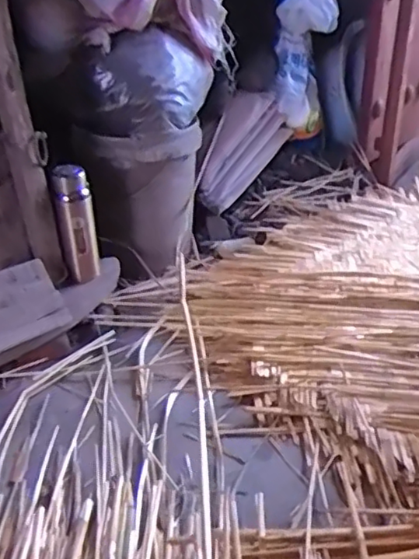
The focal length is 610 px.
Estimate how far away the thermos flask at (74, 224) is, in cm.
130.1
